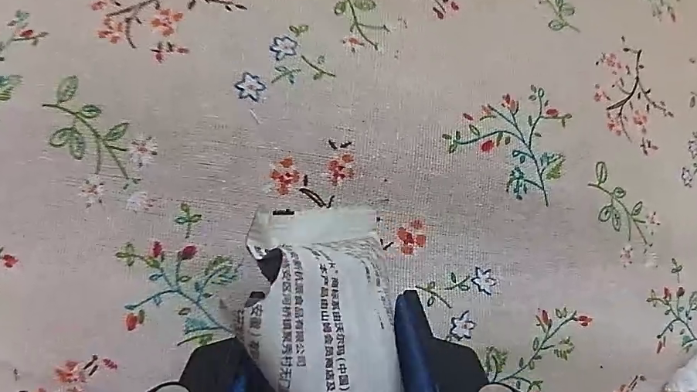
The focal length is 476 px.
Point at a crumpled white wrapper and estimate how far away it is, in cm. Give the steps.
Position in the image: (336, 290)
Endpoints: (263, 373), (396, 350)
Apparent size = √((396 - 263)² + (373 - 350)²) = 135 px
True size ≈ 2.9 cm
Distance from the camera = focal length × true size / apparent size = 476 × 2.9 / 135 = 10.2 cm
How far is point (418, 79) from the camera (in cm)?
16.2
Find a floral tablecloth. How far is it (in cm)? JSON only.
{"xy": [267, 28], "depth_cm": 15.6}
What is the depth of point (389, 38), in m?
0.164
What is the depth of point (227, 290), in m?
0.138
